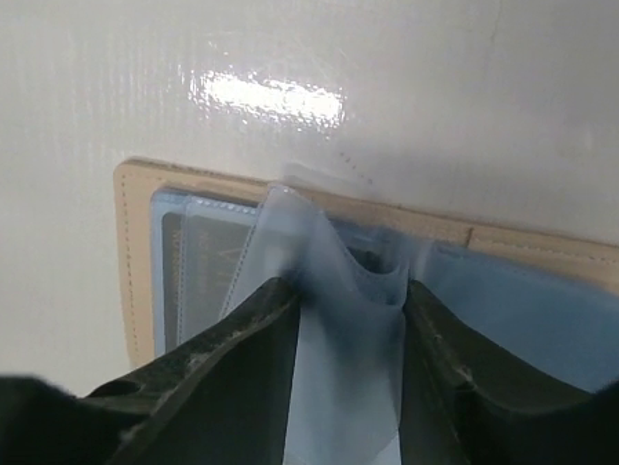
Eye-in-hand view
I want to know how far the spot at (170, 373) is from the camera. No need to be exact. Answer in a sentence.
That's 8cm.
Estimate the distance from the camera to the spot at (590, 50). No need to be exact. Tell me briefly.
Depth: 11cm.
The spot at (490, 58) and the spot at (319, 225): distance? No need to be exact. Answer in a sentence.
That's roughly 6cm.
